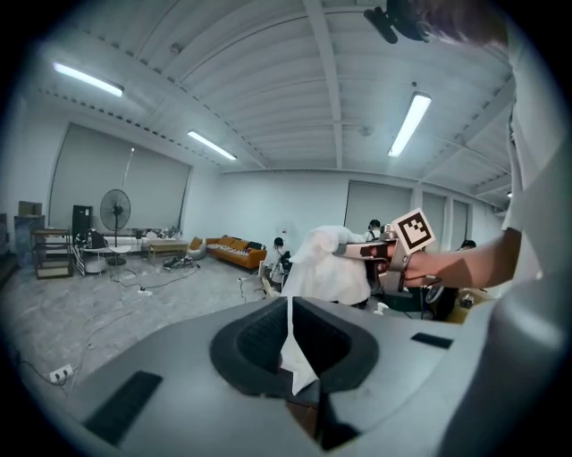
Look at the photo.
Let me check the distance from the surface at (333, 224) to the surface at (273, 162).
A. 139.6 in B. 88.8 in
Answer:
B. 88.8 in
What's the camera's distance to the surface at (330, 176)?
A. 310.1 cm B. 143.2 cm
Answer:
A. 310.1 cm
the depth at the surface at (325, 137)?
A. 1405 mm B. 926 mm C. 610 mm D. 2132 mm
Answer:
D. 2132 mm
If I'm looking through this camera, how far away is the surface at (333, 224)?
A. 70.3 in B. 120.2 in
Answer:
B. 120.2 in
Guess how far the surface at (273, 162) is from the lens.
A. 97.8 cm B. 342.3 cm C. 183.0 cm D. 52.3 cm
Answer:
B. 342.3 cm
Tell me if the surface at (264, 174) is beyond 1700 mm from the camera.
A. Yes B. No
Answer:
A. Yes
